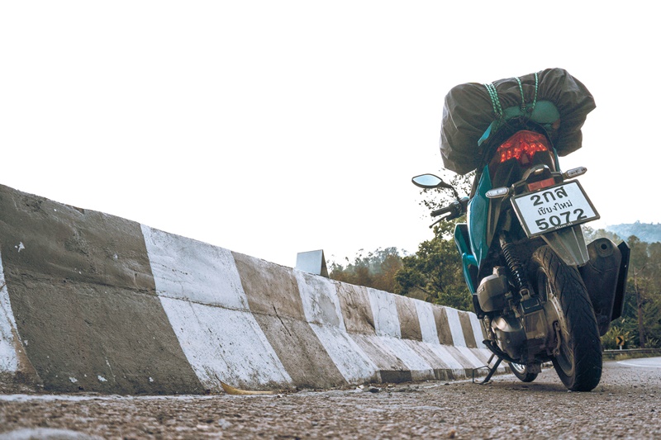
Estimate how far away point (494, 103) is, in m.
3.947
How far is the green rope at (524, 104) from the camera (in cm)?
399.8
